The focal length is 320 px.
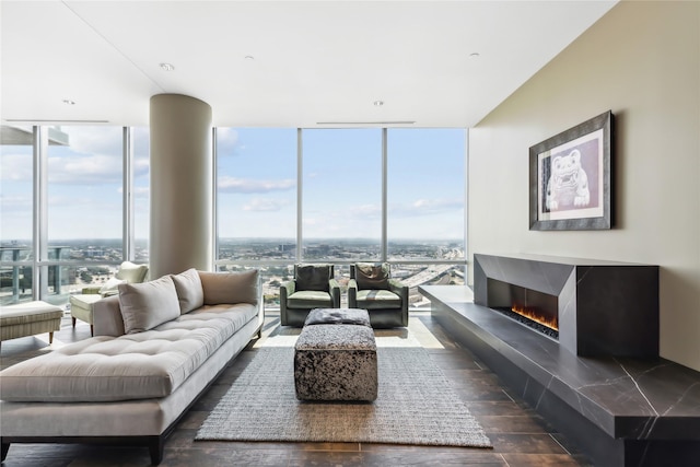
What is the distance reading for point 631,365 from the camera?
201 centimetres

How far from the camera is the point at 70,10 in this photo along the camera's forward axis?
2.49 m

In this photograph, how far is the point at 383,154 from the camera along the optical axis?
5.19 meters

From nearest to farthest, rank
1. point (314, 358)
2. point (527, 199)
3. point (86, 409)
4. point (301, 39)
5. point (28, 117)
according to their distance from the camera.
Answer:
point (86, 409) → point (314, 358) → point (301, 39) → point (527, 199) → point (28, 117)

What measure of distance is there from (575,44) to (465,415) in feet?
10.6

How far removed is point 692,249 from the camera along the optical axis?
1.87m

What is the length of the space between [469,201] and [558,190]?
2.17 m

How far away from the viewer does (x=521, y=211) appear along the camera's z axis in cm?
376

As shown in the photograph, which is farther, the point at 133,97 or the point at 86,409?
the point at 133,97

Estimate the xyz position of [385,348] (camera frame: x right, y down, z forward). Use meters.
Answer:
(0.40, 1.28, 3.53)

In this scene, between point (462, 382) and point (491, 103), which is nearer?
point (462, 382)

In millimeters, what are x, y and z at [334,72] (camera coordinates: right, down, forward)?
(-168, -1706, 3344)

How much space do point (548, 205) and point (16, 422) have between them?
14.1ft

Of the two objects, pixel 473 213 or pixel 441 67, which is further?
pixel 473 213

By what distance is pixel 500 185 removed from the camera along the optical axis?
424 centimetres

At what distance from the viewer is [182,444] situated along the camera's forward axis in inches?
75.6

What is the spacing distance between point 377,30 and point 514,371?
3.03 metres

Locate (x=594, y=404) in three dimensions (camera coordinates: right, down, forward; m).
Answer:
(1.23, 0.86, 1.59)

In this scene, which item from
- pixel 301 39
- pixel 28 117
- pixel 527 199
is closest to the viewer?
pixel 301 39

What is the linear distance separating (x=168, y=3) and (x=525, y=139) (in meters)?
3.68

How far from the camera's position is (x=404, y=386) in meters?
2.62

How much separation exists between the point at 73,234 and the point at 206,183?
9.08 feet

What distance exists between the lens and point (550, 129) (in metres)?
3.18
